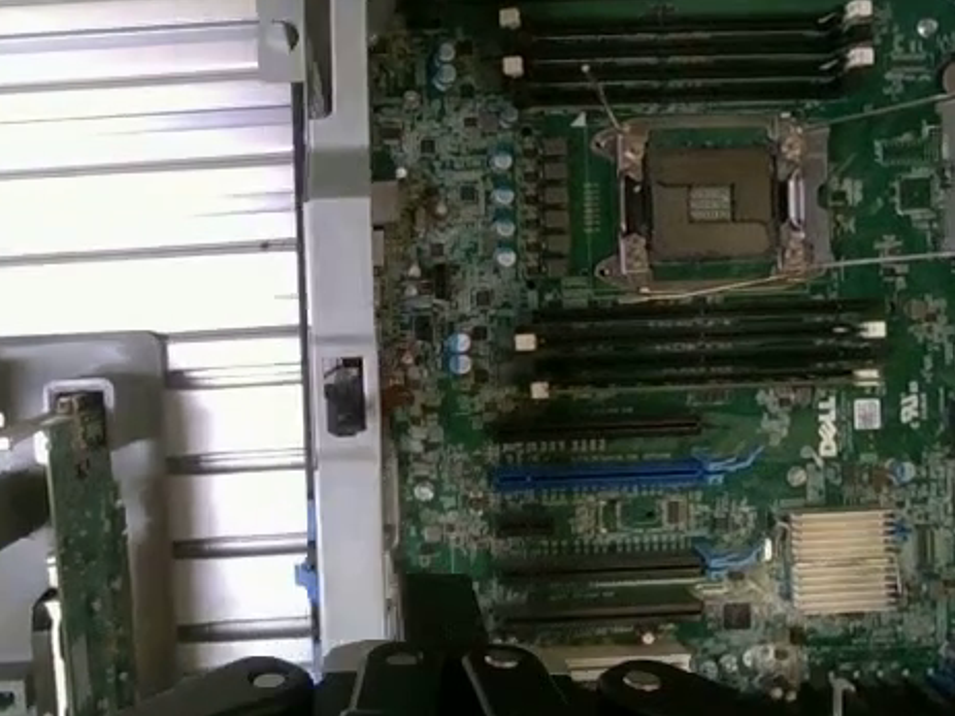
Input: Suppose the CPU socket near (714, 207) gets nudged to the left in the picture; would it end up more centred? Format: JSON
Output: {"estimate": "yes"}
Input: If this image were split down the middle into two tiles, which tile would lack the part of the motherboard near (706, 254), right or left? Format: JSON
Output: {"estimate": "left"}
Input: Suppose you trimmed away the left half of the picture. Would most of the CPU socket near (714, 207) remain? Format: JSON
Output: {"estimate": "yes"}
Input: Suppose two grippers wait at opposite side edges of the image. Which one, right or left, has the shorter reach to the motherboard near (706, 254)? Format: JSON
Output: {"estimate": "right"}
